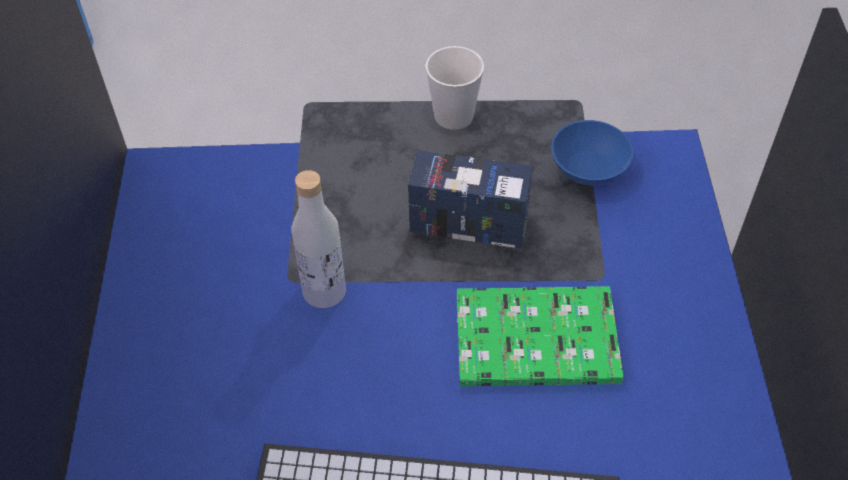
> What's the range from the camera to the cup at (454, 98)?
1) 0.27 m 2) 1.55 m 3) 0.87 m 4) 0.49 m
2
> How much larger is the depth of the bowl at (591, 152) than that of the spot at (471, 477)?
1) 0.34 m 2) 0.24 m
1
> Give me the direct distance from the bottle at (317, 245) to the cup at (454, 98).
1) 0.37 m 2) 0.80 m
1
